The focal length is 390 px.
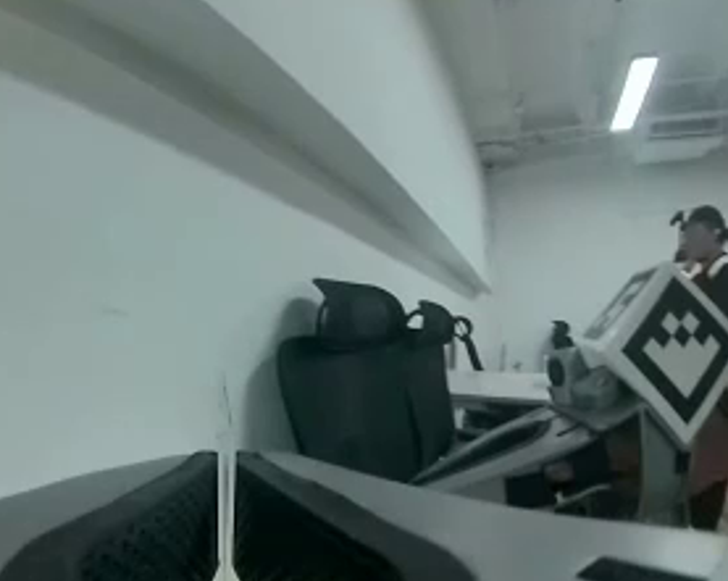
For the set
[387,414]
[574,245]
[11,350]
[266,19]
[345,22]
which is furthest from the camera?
[574,245]

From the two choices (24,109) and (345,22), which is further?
(345,22)

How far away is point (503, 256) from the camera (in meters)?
4.57

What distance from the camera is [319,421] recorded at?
2.800 feet

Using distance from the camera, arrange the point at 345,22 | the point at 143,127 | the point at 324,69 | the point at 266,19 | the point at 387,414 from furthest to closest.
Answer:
the point at 387,414 > the point at 345,22 > the point at 324,69 > the point at 266,19 > the point at 143,127

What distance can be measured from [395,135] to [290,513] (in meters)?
1.33

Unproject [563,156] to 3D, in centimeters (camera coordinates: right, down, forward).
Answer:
(232.3, -144.1, 447.7)

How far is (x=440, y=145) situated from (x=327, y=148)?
1263 millimetres

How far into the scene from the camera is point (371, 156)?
1058 mm

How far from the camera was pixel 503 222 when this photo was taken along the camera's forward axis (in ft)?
15.15

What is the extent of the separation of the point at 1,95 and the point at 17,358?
332mm

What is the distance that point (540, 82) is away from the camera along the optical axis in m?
3.38

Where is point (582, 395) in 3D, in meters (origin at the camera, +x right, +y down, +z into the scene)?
(0.131, 0.062, 0.240)

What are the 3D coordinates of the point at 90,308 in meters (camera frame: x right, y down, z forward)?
(-0.356, 0.031, 0.442)

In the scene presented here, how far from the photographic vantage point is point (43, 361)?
0.38 meters

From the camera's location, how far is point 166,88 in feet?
1.87

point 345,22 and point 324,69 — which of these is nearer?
point 324,69

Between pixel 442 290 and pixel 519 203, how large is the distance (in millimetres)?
2338

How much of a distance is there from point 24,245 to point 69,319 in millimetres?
114

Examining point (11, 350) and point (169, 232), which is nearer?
point (11, 350)

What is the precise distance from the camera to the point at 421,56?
197.3cm

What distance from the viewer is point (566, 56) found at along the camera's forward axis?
9.956 feet

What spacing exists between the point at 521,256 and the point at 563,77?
1873mm
